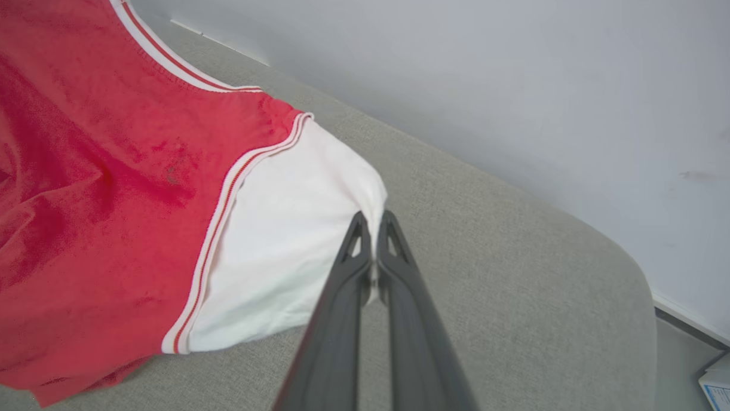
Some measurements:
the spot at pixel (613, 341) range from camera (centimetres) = 27
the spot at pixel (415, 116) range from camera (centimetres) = 50
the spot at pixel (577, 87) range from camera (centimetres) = 35
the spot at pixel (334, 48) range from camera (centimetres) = 47
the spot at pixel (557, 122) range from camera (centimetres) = 40
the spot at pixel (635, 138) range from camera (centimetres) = 36
